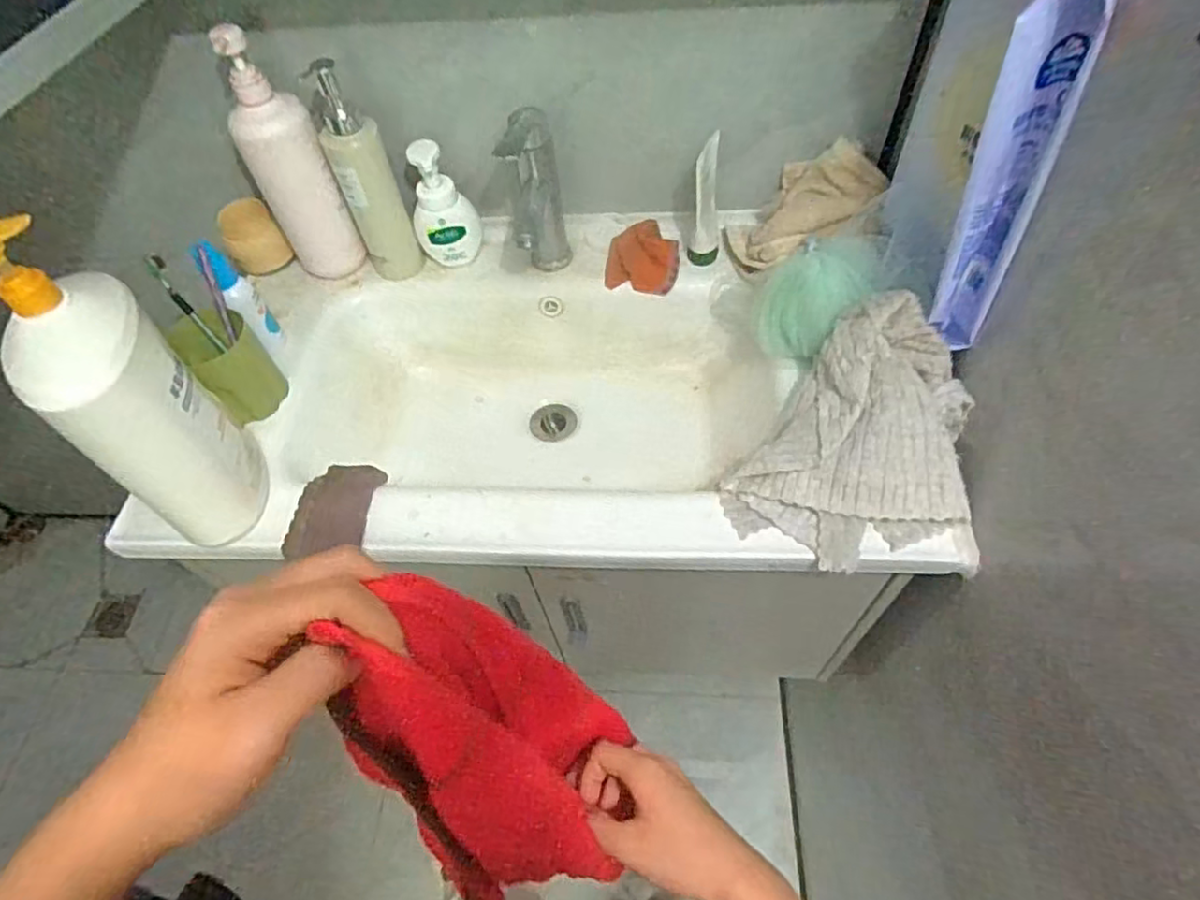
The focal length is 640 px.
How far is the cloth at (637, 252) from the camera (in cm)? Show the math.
Opposite edges: (647, 219), (647, 294)
Real size ~ 9.4 cm
Size in pixels = 294 - 219 = 75 px
Distance = focal length * real size / size in pixels = 640 * 9.4 / 75 = 80.2 cm
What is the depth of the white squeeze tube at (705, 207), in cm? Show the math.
Opposite edges: (708, 137), (708, 266)
Real size ~ 14.5 cm
Size in pixels = 266 - 137 = 129 px
Distance = focal length * real size / size in pixels = 640 * 14.5 / 129 = 71.9 cm
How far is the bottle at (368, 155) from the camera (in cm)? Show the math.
Opposite edges: (321, 58), (400, 280)
Real size ~ 27.0 cm
Size in pixels = sqrt((400 - 321)**2 + (280 - 58)**2) = 236 px
Distance = focal length * real size / size in pixels = 640 * 27.0 / 236 = 73.2 cm
